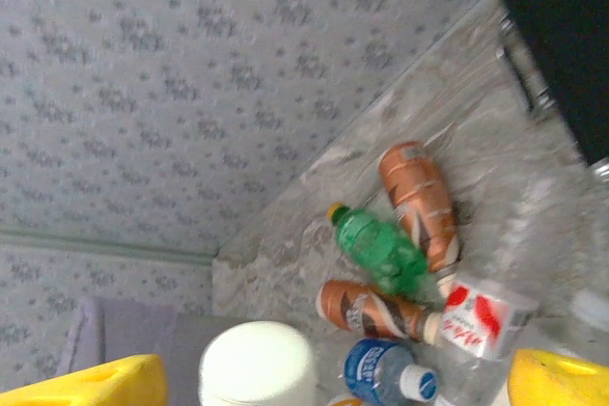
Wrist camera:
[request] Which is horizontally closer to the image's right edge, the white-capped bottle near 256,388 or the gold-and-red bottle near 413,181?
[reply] The gold-and-red bottle
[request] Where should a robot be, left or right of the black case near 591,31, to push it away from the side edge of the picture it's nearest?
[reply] Right
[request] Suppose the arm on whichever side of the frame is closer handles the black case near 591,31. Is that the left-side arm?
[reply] No
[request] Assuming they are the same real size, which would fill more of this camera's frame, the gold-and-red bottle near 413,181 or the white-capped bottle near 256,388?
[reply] The white-capped bottle
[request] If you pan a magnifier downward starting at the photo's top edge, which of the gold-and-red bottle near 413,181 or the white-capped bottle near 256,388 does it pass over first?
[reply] The gold-and-red bottle
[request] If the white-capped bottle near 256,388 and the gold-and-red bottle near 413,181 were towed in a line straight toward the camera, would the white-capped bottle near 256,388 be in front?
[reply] Yes
